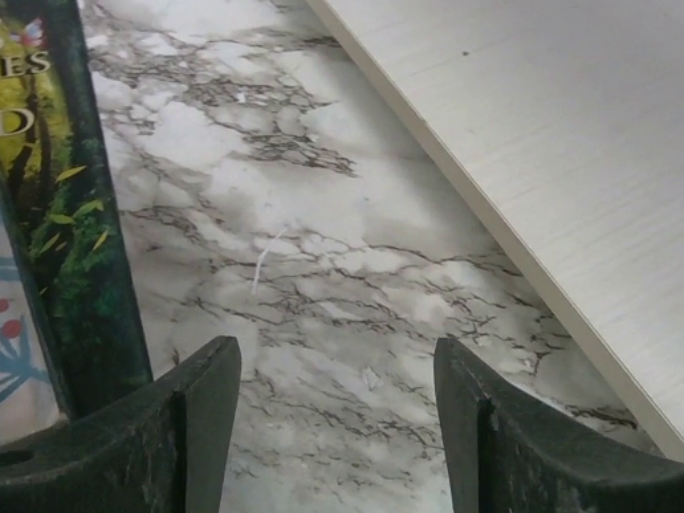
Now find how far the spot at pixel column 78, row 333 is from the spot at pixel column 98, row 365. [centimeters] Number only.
1.0
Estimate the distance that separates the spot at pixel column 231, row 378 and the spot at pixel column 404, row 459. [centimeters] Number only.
13.2
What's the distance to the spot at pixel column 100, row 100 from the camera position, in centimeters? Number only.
35.5
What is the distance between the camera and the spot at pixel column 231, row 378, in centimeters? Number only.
13.5
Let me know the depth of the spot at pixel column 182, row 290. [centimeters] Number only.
28.6
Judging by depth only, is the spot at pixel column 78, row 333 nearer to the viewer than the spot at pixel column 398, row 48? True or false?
true
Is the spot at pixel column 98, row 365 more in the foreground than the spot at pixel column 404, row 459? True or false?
true
